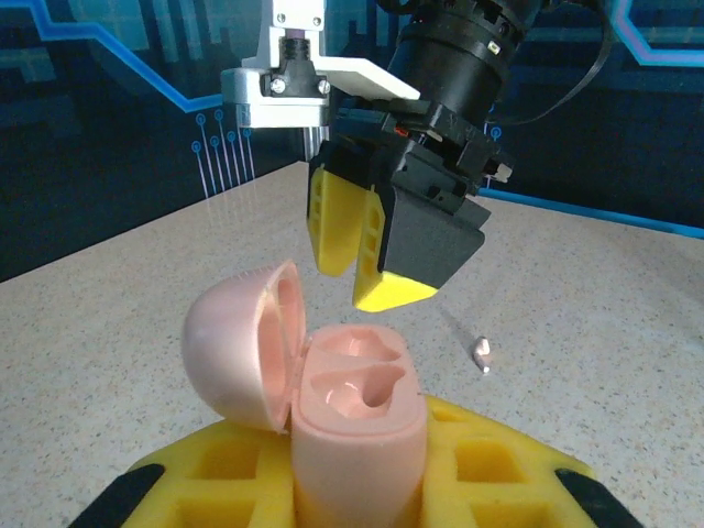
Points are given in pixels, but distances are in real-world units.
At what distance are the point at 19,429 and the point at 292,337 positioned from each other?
0.354 meters

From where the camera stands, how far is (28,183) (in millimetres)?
499

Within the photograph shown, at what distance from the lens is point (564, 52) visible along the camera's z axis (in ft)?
1.973

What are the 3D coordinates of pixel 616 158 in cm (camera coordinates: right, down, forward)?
(38.6, -15.2, 61.8)

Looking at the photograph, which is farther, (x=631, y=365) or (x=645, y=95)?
(x=645, y=95)

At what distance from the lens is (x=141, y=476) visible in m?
0.058

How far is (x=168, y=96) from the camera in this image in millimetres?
618

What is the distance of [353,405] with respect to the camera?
2.70 inches

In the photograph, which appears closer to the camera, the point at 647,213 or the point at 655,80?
the point at 655,80

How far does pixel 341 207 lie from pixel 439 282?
0.077 metres

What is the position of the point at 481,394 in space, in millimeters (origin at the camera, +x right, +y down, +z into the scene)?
(102, 103, 336)

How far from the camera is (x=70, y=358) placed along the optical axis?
0.382 meters

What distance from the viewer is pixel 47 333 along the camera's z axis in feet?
1.353

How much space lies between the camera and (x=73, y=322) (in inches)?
16.81

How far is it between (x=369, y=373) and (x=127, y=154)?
62.6 centimetres

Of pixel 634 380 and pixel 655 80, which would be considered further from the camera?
pixel 655 80

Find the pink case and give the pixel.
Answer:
[352, 408]

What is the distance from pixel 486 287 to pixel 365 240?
0.985 feet
